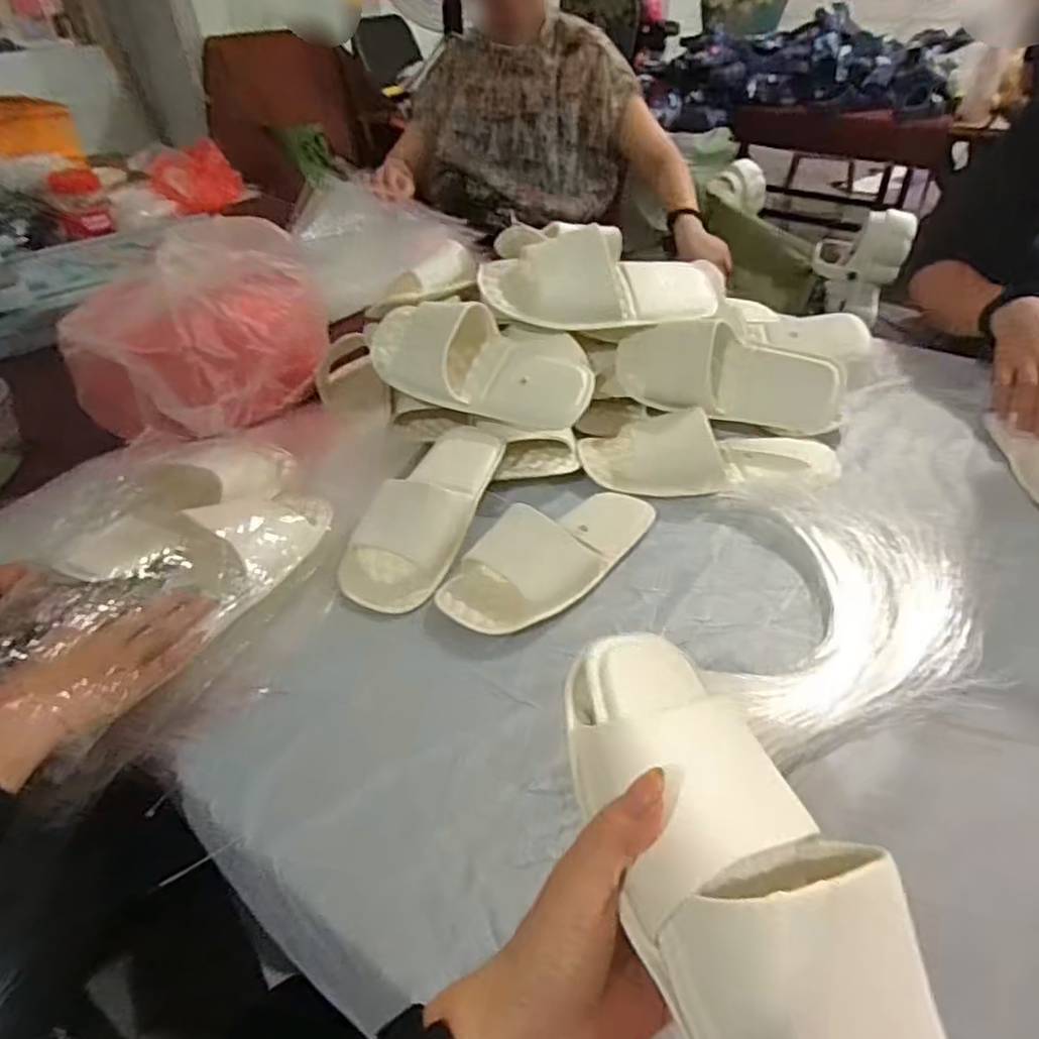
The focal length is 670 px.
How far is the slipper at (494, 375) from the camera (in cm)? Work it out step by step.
Edge pixels: (372, 332), (592, 393)
True size across the line of sight ≈ 24.6 cm
Size in the image = sqrt((592 - 372)^2 + (393 - 332)^2) = 228 px
Depth = focal length * true size / size in the image = 670 * 24.6 / 228 = 72.3 cm
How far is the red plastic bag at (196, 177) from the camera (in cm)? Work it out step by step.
Edge pixels: (147, 179), (243, 179)
True size across the line of sight ≈ 21.8 cm
Size in the image = 243 - 147 = 96 px
Depth = focal length * true size / size in the image = 670 * 21.8 / 96 = 152.1 cm
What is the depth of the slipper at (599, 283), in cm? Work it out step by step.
Edge pixels: (477, 277), (721, 277)
True size across the line of sight ≈ 27.7 cm
Size in the image = 721 - 477 = 244 px
Depth = focal length * true size / size in the image = 670 * 27.7 / 244 = 76.1 cm
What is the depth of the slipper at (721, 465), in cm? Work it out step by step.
Edge pixels: (586, 474), (825, 444)
True size across the line of sight ≈ 25.1 cm
Size in the image = sqrt((825 - 586)^2 + (474 - 444)^2) = 241 px
Depth = focal length * true size / size in the image = 670 * 25.1 / 241 = 69.8 cm
